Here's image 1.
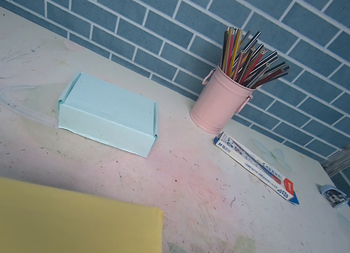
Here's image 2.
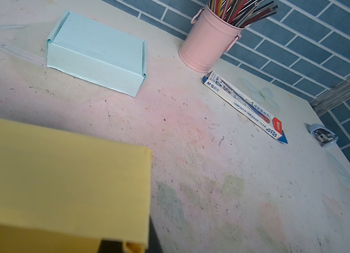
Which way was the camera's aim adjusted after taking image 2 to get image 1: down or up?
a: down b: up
b
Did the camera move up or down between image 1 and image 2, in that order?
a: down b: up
a
